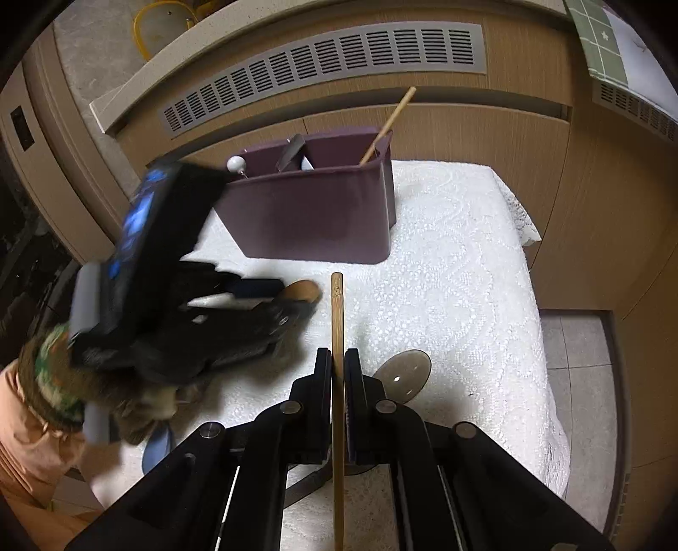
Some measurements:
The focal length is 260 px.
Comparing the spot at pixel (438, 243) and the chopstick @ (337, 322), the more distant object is the spot at pixel (438, 243).
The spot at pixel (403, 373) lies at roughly 17 cm from the camera.
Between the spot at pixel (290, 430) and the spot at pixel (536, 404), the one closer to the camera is the spot at pixel (290, 430).
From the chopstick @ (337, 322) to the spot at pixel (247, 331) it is 6 cm.
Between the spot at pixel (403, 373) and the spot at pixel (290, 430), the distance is 12 cm.
